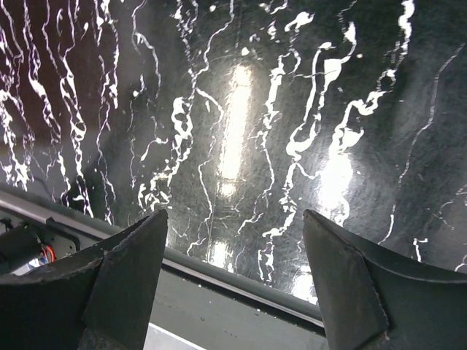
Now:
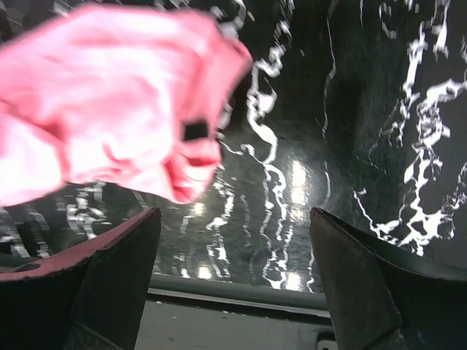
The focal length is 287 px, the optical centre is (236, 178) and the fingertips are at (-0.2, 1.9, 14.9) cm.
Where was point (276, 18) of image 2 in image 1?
[384, 66]
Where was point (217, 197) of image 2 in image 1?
[280, 211]
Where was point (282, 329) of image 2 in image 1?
[307, 339]
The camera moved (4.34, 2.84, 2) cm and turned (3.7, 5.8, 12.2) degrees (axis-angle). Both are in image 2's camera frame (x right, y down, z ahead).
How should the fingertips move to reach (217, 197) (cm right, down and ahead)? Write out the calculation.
In image 1: (280, 211)
Lens distortion: small
Without the rotation = (280, 211) rotated by (-3.7, -5.8, -12.2) degrees = (259, 222)
Disparity in x = 259 - 217 = 42 px
Pixels from centre = 259 - 236 = 23 px
Depth = (focal length × move right - pixels from centre × move ahead) / disparity = (287 × 4.34 - 23 × 2) / 42 = (1245.58 - 46) / 42 = 1199.58 / 42 = 28.6 cm
Right of the camera = (x - centre x) × depth / focal length = (217 - 236) × 28.6 / 287 = -1.9 cm
Down from the camera = (y - centre y) × depth / focal length = (197 - 178) × 28.6 / 287 = 1.9 cm
From the fingertips = (right, down, depth) - fingertips = (-1.9, 1.9, 28.6) - (-0.2, 1.9, 14.9) = (-1.7, 0.0, 13.7) cm
Would closing now pinch that exact spot? no
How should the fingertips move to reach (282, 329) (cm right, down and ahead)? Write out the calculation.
In image 1: (307, 339)
Lens distortion: small
Without the rotation = (307, 339) rotated by (-3.7, -5.8, -12.2) degrees = (314, 343)
Disparity in x = 314 - 282 = 32 px
Pixels from centre = 314 - 236 = 78 px
Depth = (focal length × move right - pixels from centre × move ahead) / disparity = (287 × 4.34 - 78 × 2) / 32 = (1245.58 - 156) / 32 = 1089.58 / 32 = 34.0 cm
Right of the camera ≈ 5.5 cm
Down from the camera ≈ 18.1 cm
From the fingertips = (right, down, depth) - fingertips = (5.5, 18.1, 34.0) - (-0.2, 1.9, 14.9) = (5.7, 16.2, 19.1) cm
Would closing now pinch that exact spot? no
